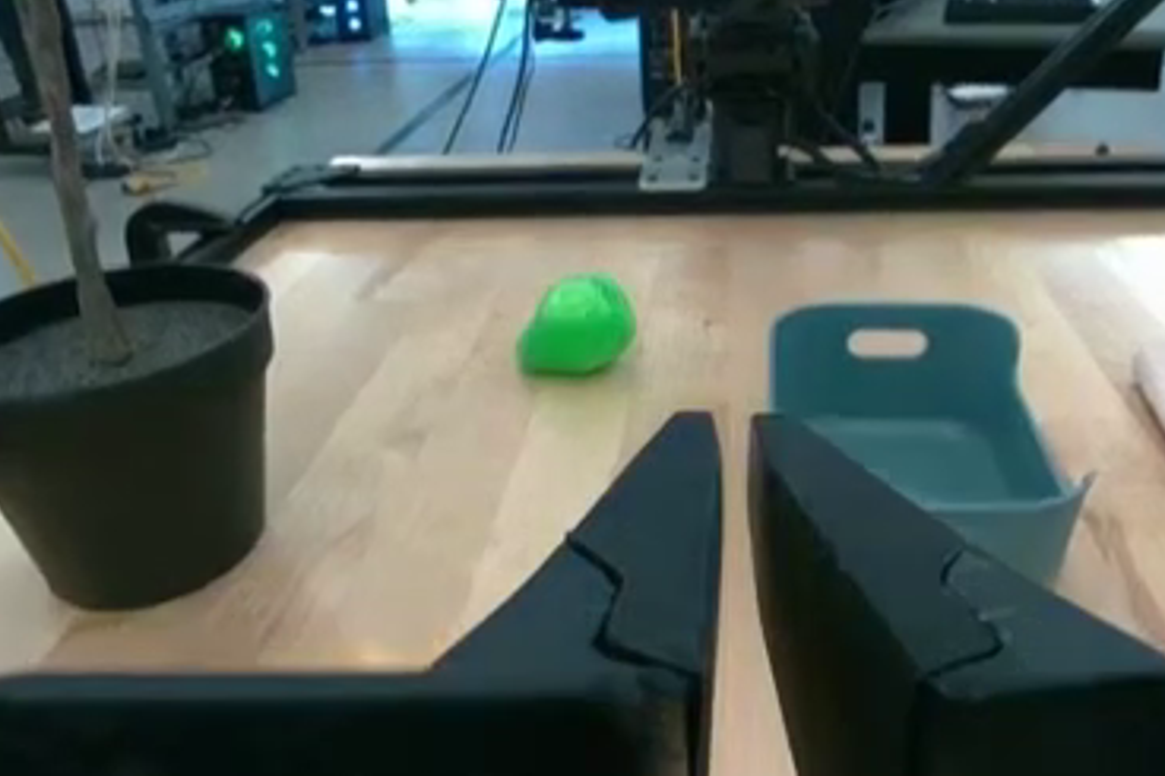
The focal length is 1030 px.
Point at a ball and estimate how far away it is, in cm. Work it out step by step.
Pixel: (577, 327)
Edge pixels: (527, 326), (634, 326)
Size in the image = 634 - 527 = 107 px
Physical size: about 5.4 cm
Distance from the camera = focal length * physical size / size in the image = 1030 * 5.4 / 107 = 52.0 cm
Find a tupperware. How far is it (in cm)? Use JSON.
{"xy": [919, 422], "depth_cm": 45.0}
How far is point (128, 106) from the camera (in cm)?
414.2
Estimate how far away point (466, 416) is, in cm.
49.1
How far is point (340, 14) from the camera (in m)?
4.65
